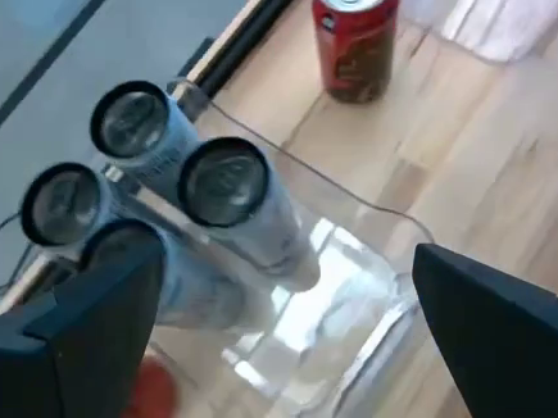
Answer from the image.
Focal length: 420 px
1. Taking depth into account, what's the distance between the red can at (355,1) and the silver-and-blue soda can at (73,200)?
I get 9.2in.
2. Compare the depth of the red can at (355,1) and the silver can at (141,130); which is closer to the camera?
Going with the silver can.
3. width of the silver-and-blue soda can at (73,200)?
The silver-and-blue soda can at (73,200): about 2.2in.
4. please estimate depth for the silver-and-blue soda can at (73,200)
Depth: 9.7in.
